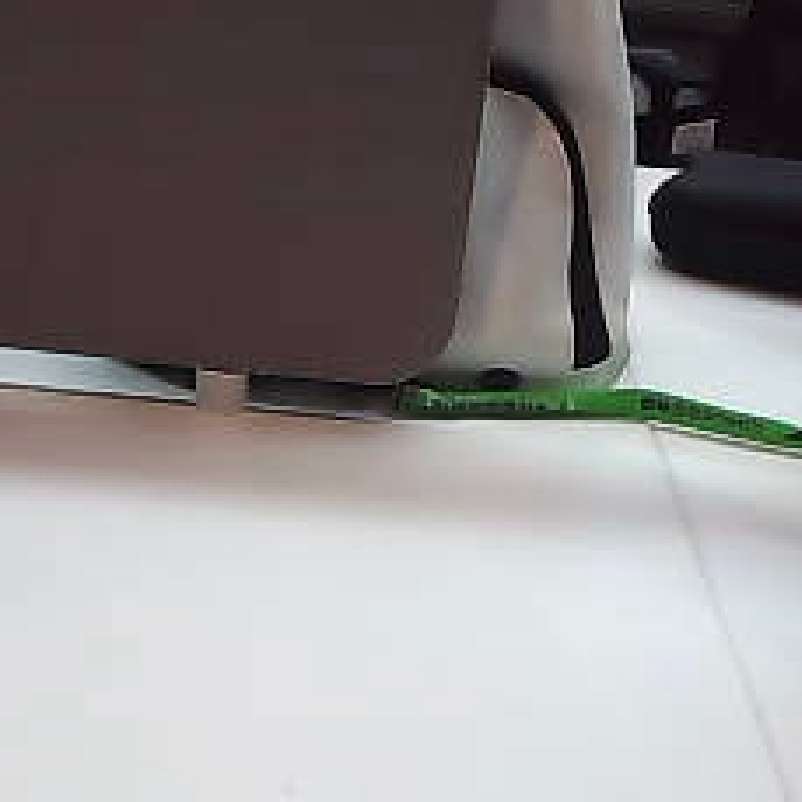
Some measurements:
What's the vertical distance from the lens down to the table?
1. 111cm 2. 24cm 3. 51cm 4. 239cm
2. 24cm
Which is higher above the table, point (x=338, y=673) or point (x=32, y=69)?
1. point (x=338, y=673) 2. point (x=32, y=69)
2. point (x=32, y=69)
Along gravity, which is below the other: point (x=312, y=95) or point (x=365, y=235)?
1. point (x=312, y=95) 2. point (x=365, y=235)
2. point (x=365, y=235)
